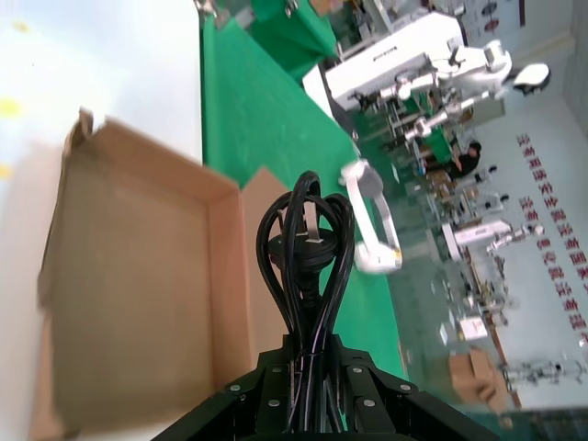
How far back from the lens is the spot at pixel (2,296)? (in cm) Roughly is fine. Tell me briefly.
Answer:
That's 25 centimetres.
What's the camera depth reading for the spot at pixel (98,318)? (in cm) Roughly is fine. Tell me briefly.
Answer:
It's roughly 30 centimetres from the lens.
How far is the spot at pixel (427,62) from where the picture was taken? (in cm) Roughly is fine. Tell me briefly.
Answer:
That's 226 centimetres.
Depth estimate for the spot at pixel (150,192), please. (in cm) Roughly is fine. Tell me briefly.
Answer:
I'd say 38 centimetres.
